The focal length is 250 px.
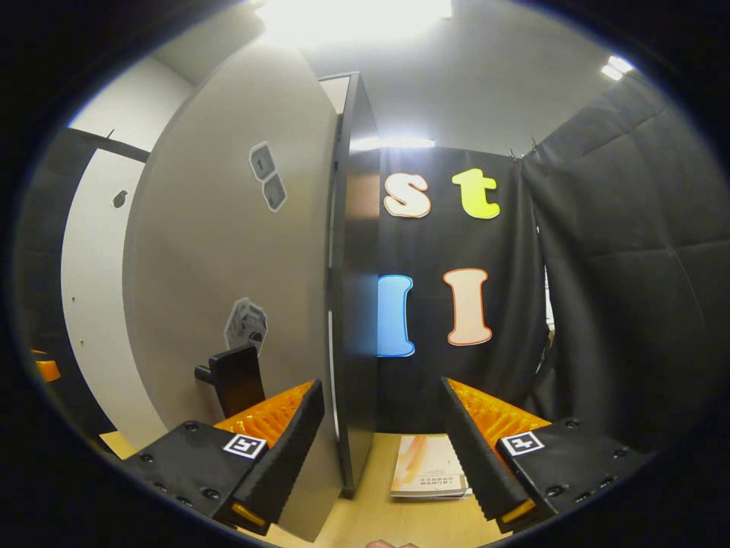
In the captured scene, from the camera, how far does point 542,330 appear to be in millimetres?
740

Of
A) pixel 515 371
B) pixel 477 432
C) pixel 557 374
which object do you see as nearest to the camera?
pixel 477 432

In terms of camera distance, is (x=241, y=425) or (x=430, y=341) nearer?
(x=241, y=425)

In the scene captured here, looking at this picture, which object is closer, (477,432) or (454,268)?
(477,432)

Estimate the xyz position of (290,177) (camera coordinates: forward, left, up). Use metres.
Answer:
(0.215, 0.074, 0.108)

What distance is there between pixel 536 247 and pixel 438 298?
485 mm

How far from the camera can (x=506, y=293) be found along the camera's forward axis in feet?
2.73

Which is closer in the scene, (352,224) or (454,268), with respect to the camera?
(352,224)

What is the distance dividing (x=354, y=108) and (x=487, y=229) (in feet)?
2.60

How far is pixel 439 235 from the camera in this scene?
90.1cm

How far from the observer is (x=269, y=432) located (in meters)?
0.08

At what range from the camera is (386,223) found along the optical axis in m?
0.88

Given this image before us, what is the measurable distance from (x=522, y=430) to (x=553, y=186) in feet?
3.32

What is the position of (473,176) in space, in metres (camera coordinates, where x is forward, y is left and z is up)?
(0.932, -0.481, 0.505)

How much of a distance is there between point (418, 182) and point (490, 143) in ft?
1.94

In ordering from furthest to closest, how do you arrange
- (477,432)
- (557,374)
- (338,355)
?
1. (557,374)
2. (338,355)
3. (477,432)

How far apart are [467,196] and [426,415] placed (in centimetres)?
104.3

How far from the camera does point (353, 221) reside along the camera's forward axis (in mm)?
325

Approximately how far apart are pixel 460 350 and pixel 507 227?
1.996ft

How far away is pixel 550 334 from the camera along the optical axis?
724mm

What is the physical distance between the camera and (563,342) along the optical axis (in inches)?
23.89

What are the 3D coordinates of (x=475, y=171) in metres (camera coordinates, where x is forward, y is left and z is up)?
(0.932, -0.496, 0.535)

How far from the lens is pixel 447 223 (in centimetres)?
90.8
